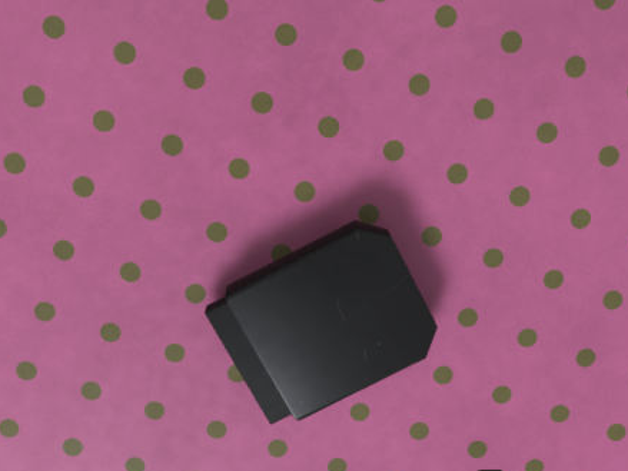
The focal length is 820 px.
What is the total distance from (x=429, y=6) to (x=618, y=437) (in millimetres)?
122

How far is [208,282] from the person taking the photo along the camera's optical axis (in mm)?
201

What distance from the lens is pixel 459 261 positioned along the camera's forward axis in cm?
20.2

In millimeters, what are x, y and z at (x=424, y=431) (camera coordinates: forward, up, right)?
(214, -51, 29)

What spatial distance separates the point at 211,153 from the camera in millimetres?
193

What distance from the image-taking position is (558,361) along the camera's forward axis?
0.210 metres

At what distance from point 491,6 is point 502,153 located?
35 millimetres

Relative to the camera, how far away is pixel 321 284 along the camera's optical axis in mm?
193

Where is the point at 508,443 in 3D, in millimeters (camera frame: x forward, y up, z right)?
(215, -54, 51)

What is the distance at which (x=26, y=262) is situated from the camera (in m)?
0.199

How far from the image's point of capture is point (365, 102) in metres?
0.191

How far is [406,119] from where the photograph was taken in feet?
0.631
